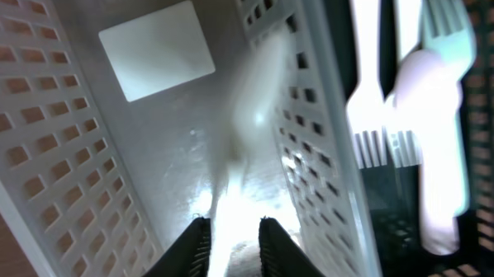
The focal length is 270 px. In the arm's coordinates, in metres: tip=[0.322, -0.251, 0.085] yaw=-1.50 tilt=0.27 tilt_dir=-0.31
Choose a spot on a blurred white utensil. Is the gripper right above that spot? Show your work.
Blurred white utensil: at (249, 112)
Going straight down, the gripper lands at: (216, 159)
Gap right in the image ≈ 0.021 m
Gap up in the image ≈ 0.034 m
Image right, in the arm's axes = (cos(yaw), sin(yaw)) = (cos(-1.50), sin(-1.50)) = (0.071, -0.997)
Image up, in the arm's axes = (-sin(yaw), cos(yaw)) = (0.997, 0.071)
Move = gap right · image right + gap up · image up = 0.021 · (0.071, -0.997) + 0.034 · (0.997, 0.071) = (0.035, -0.019) m
Goal = tip + move = (0.322, -0.251) + (0.035, -0.019) = (0.357, -0.270) m
Distance to move = √(0.035² + (-0.019)²) = 0.040 m
Lined up (within 0.02 m)? 0.040 ≥ 0.02, so no
